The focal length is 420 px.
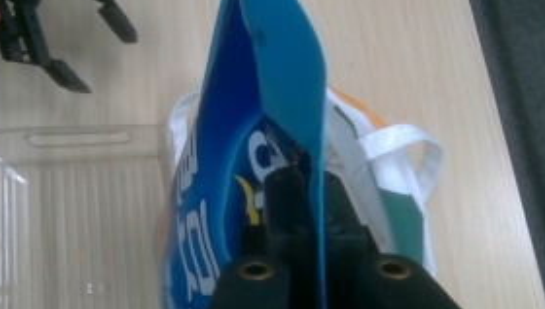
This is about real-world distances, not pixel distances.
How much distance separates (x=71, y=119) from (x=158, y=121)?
0.085 metres

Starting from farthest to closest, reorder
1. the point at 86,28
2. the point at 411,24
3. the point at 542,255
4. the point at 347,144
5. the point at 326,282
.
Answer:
the point at 542,255 → the point at 411,24 → the point at 86,28 → the point at 347,144 → the point at 326,282

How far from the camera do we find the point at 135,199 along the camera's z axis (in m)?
0.411

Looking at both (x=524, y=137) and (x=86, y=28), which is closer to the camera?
(x=86, y=28)

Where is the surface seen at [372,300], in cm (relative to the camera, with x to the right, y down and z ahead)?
(1.6, 2.3, 6.6)

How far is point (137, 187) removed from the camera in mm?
414

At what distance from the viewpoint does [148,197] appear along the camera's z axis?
415 millimetres

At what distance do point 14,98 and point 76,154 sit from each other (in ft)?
0.270

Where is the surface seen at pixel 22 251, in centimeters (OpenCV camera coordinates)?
(-22.8, 8.9, 37.2)

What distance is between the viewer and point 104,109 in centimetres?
42.7

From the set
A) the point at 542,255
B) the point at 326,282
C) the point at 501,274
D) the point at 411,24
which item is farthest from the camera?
the point at 542,255

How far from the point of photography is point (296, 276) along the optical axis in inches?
3.14

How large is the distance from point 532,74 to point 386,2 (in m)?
1.067

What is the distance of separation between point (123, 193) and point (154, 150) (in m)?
0.053

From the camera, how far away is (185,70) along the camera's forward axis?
0.461 m

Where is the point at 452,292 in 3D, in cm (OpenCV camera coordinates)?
(20.2, 15.5, 47.4)

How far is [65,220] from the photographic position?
389mm

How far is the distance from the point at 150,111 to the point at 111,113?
0.039 m

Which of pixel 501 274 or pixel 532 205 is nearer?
pixel 501 274

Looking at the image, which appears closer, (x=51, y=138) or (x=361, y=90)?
(x=51, y=138)

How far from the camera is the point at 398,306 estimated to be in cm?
6.3

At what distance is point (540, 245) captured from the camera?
1229 millimetres

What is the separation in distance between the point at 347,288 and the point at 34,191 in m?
0.392
